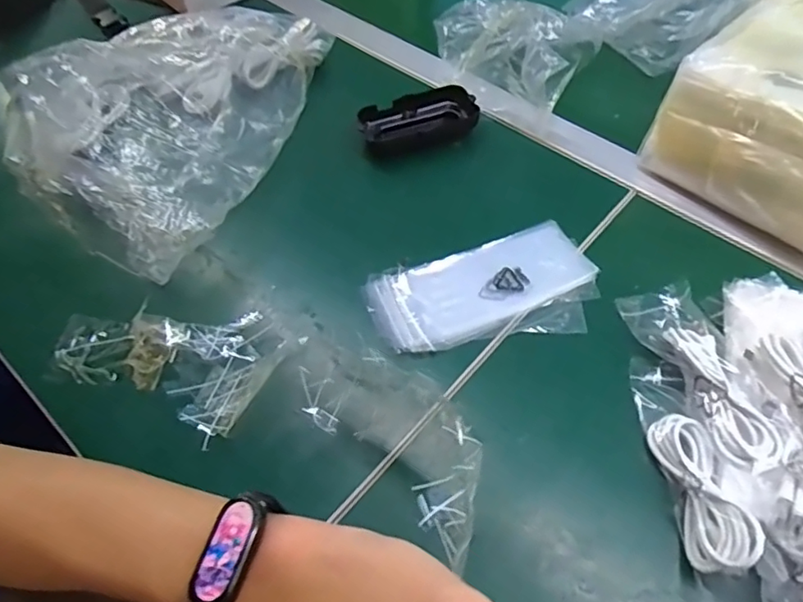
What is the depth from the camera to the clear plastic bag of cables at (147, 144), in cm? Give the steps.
Edges: (0, 78), (312, 78)
Actual size across the line of sight ≈ 27.1 cm
Apparent size = 312 - 0 = 312 px
Focal length ≈ 570 px
Distance from the camera = focal length · actual size / apparent size = 570 · 27.1 / 312 = 49.5 cm
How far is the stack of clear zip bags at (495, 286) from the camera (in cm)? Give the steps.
Edges: (374, 324), (587, 257)
Actual size across the line of sight ≈ 17.1 cm
Apparent size = √((587 - 374)² + (324 - 257)²) = 223 px
Distance from the camera = focal length · actual size / apparent size = 570 · 17.1 / 223 = 43.7 cm
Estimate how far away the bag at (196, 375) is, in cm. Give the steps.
Edges: (72, 315), (247, 406)
Actual size across the line of sight ≈ 14.1 cm
Apparent size = √((247 - 72)² + (406 - 315)²) = 197 px
Distance from the camera = focal length · actual size / apparent size = 570 · 14.1 / 197 = 40.8 cm
